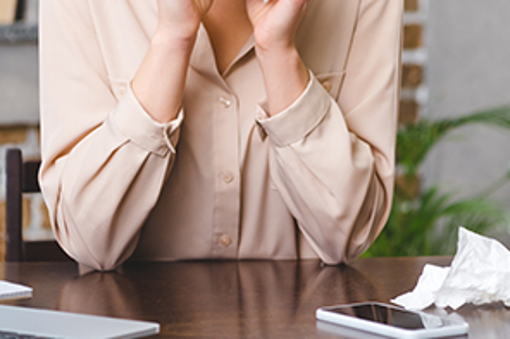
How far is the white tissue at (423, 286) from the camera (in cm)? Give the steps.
Endpoints: (446, 267), (406, 308)
True size ≈ 5.0 cm
Size in the image = √((446 - 406)² + (308 - 267)²) = 57 px
Focal length ≈ 1110 px
Distance = focal length · true size / size in the image = 1110 · 5.0 / 57 = 97.4 cm
